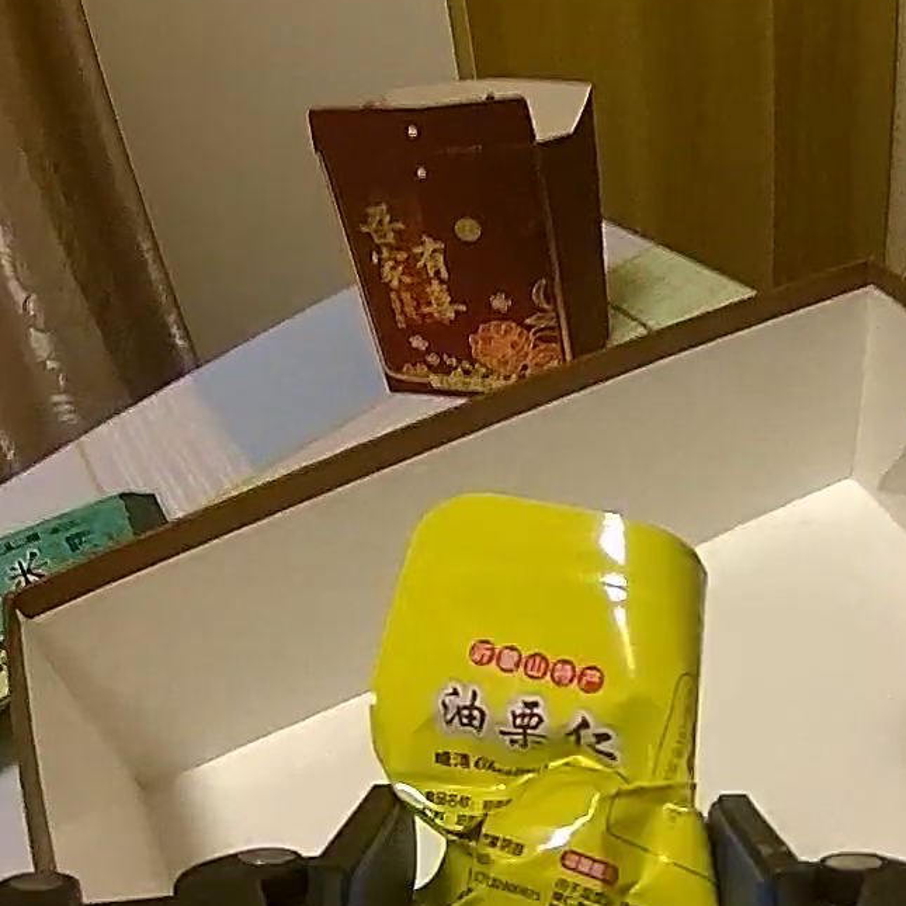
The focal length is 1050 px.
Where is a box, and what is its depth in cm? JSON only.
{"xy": [462, 188], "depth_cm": 43.1}
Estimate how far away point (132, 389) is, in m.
1.436
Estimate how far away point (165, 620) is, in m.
0.336
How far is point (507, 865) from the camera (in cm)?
13.3
